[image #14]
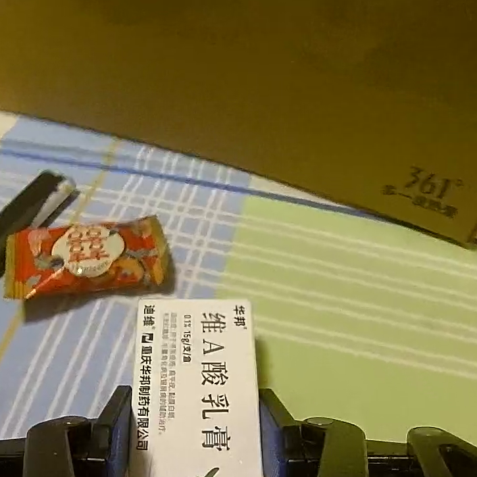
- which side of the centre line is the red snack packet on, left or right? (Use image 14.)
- Left
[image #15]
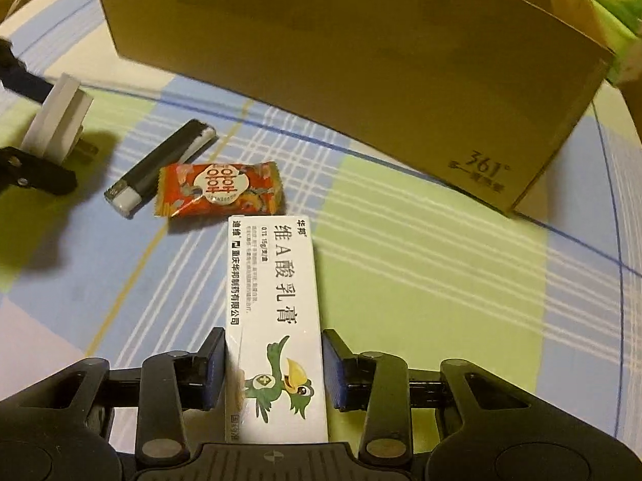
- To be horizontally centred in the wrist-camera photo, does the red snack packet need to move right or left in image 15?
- Right
